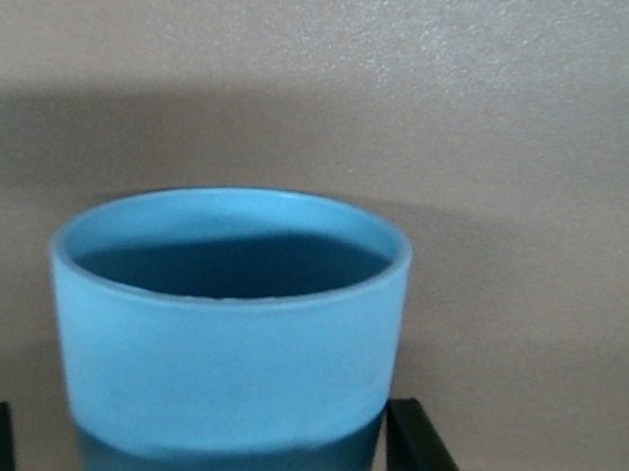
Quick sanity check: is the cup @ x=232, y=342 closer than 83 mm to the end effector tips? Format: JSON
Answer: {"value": true}
